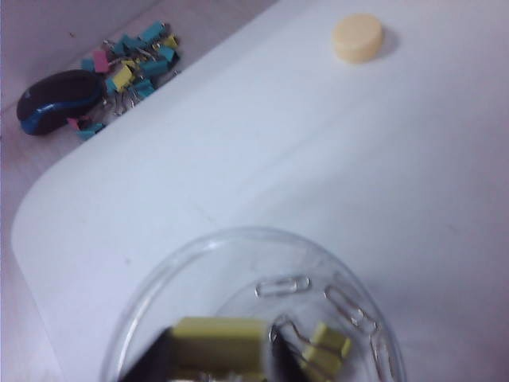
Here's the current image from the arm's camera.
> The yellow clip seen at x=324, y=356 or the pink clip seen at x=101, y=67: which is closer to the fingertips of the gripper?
The yellow clip.
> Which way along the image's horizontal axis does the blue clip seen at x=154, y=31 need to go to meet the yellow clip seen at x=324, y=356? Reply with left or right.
Right.
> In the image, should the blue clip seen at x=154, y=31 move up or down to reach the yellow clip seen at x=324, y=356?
Down.
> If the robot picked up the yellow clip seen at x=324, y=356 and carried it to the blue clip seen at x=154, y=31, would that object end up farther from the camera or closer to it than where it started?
Farther.
